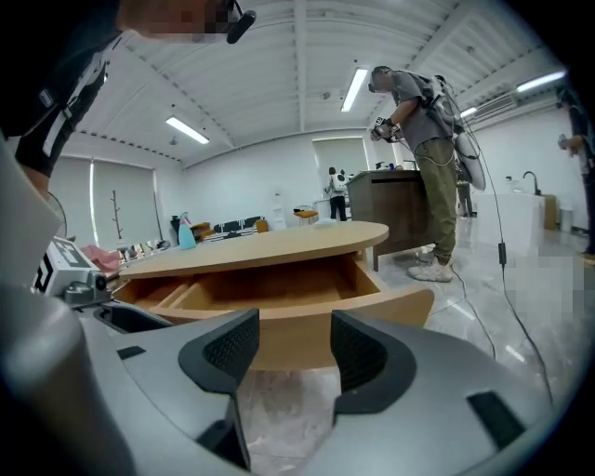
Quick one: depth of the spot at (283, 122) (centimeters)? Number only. 276
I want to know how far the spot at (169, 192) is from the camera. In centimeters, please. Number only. 287
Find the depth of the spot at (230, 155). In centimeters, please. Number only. 330
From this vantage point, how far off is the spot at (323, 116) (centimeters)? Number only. 269
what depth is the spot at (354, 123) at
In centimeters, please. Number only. 290
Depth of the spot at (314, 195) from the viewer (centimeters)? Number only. 351
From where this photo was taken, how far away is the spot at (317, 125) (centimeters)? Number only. 295
